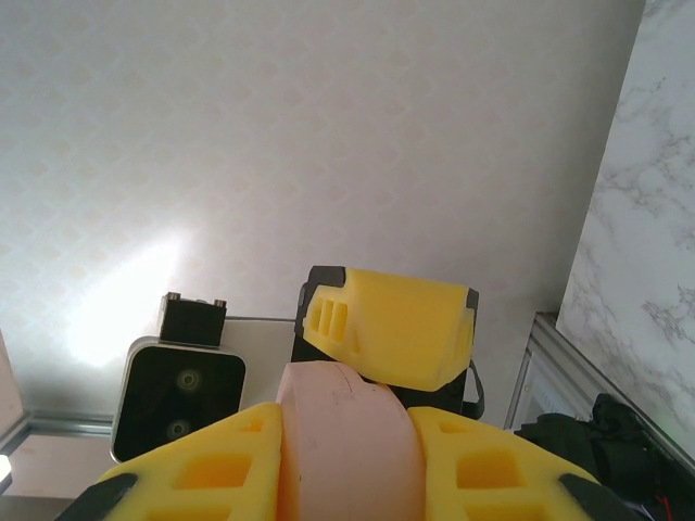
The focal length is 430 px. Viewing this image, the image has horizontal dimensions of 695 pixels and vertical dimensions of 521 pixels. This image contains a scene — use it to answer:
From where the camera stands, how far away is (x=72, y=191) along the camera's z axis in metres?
0.647

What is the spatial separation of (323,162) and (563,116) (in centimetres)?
37.4

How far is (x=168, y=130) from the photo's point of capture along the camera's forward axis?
0.625 m

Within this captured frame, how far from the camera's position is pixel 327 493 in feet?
0.212

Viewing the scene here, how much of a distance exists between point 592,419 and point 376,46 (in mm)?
589

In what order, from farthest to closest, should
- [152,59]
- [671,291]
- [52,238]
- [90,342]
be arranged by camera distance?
[90,342] > [52,238] > [152,59] > [671,291]

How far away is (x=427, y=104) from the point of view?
0.636m

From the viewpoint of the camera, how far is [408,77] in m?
0.623

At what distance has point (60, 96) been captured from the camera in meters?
0.604

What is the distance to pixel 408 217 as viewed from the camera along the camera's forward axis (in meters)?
0.688

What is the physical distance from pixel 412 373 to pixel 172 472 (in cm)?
6.7

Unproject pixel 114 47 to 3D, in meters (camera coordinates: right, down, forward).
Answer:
(-0.323, -0.300, 0.588)

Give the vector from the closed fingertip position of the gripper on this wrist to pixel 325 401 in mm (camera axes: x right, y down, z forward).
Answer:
(-5, -9, -10)

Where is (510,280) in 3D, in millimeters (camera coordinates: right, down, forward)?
(280, 29, 733)

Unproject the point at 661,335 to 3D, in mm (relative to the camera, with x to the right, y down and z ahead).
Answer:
(353, 81, 476)

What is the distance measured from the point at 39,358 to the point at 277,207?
0.501 meters

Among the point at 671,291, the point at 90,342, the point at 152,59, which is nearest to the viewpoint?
the point at 671,291

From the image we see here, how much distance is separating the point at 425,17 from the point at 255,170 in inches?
12.87

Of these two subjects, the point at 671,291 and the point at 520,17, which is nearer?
the point at 671,291

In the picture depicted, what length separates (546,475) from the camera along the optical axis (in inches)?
2.46

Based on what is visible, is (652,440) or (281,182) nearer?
(652,440)

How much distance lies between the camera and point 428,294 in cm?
12.5

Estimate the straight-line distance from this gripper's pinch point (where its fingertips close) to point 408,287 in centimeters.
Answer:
4.6

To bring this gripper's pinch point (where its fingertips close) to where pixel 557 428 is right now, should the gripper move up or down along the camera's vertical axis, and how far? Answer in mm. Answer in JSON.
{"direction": "down", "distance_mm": 144}

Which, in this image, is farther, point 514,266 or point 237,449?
point 514,266

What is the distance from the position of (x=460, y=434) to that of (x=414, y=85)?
2.061 feet

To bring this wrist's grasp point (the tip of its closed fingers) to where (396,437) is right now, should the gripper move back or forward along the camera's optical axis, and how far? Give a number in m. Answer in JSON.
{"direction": "back", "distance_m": 0.019}
